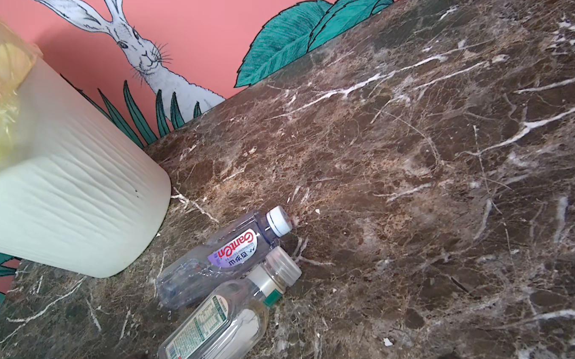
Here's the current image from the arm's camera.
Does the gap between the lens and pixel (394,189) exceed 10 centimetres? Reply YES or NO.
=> YES
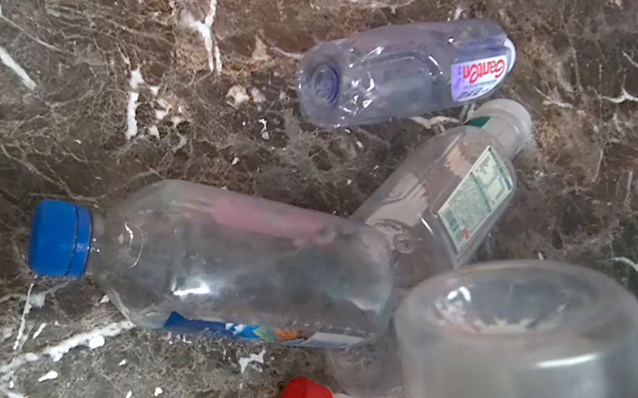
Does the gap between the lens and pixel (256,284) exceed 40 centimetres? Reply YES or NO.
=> NO
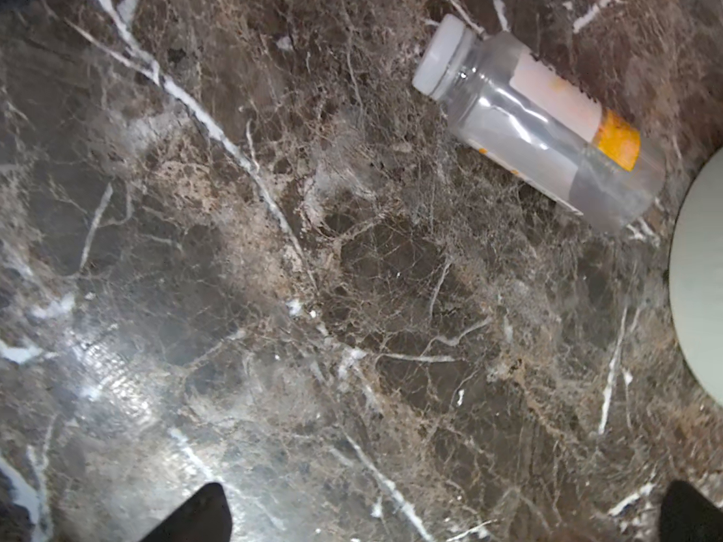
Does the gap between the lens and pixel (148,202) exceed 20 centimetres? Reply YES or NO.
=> YES
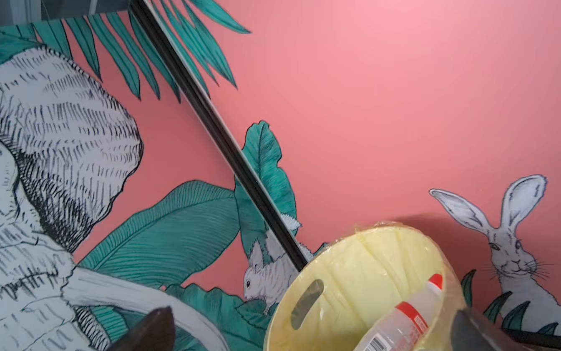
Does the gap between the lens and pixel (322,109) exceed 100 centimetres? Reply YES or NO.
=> NO
